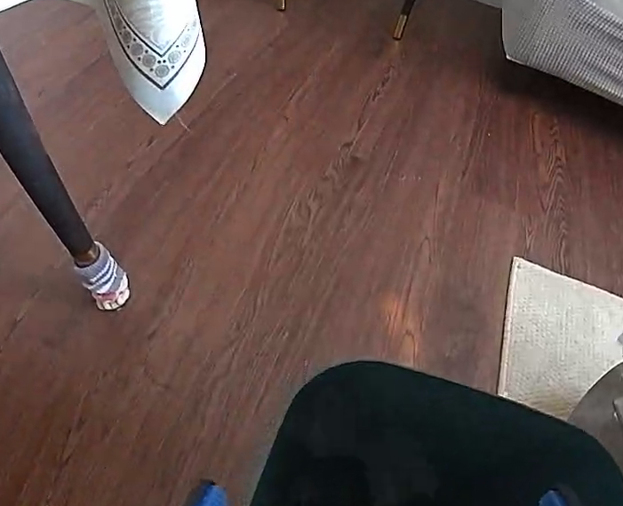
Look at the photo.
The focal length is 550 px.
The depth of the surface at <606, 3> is 84.2cm.
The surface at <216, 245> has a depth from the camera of 73.6cm.
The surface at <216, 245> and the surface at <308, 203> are 15.5cm apart.
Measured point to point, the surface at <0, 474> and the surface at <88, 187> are 44.6cm apart.
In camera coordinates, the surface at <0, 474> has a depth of 49.8cm.
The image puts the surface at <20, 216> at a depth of 74.6cm.
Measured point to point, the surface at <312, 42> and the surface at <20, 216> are 72.2cm apart.
